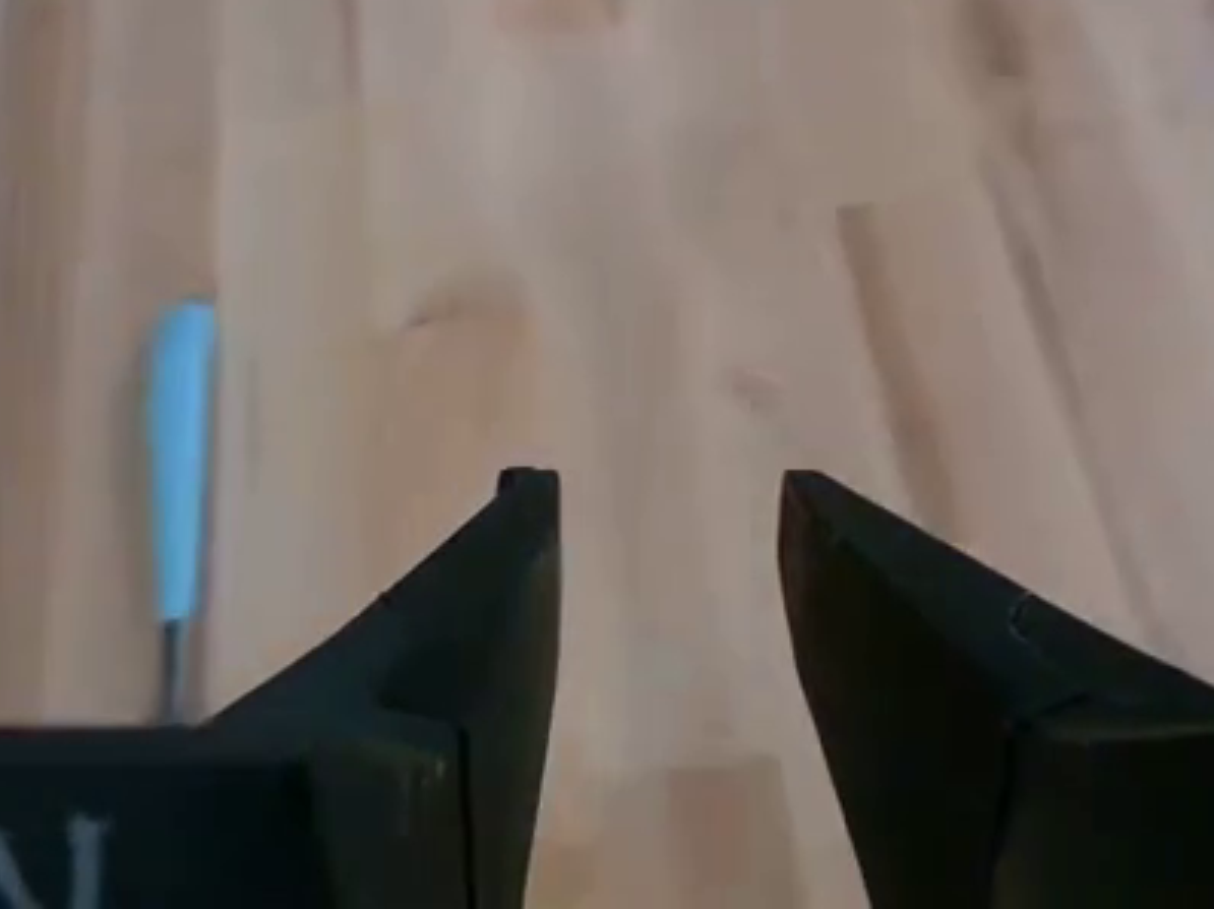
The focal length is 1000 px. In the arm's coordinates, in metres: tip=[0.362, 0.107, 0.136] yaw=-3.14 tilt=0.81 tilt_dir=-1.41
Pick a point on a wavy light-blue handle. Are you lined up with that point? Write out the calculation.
Wavy light-blue handle: at (187, 330)
Going straight down, the gripper lands at: (743, 677)
Gap right in the picture ≈ -0.148 m
Gap up in the picture ≈ 0.093 m
Picture right, in the arm's axes = (cos(yaw), sin(yaw)) = (cos(-3.14), sin(-3.14)) = (-1.000, -0.002)
Picture up, in the arm's axes = (-sin(yaw), cos(yaw)) = (0.002, -1.000)
Move = gap right × picture right + gap up × picture up = -0.148 × (-1.000, -0.002) + 0.093 × (0.002, -1.000) = (0.148, -0.093) m
Goal = tip + move = (0.362, 0.107) + (0.148, -0.093) = (0.510, 0.014) m
Distance to move = √(0.148² + (-0.093)²) = 0.175 m
Lined up (within 0.02 m)? 0.175 ≥ 0.02, so no
